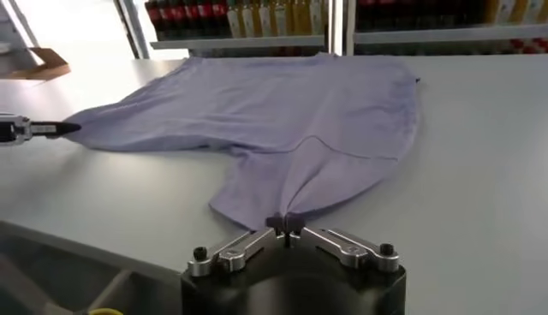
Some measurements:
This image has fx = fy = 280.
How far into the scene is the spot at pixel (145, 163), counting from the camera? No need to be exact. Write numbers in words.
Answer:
three hundred eighty-seven millimetres
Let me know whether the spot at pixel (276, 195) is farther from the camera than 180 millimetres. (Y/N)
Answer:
Y
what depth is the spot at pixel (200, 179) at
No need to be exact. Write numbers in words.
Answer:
three hundred forty-five millimetres
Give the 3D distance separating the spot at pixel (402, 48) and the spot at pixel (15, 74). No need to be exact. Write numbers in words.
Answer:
three thousand one hundred eighty-five millimetres
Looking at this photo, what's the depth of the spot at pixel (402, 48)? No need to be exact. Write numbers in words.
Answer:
one thousand two hundred twenty-one millimetres
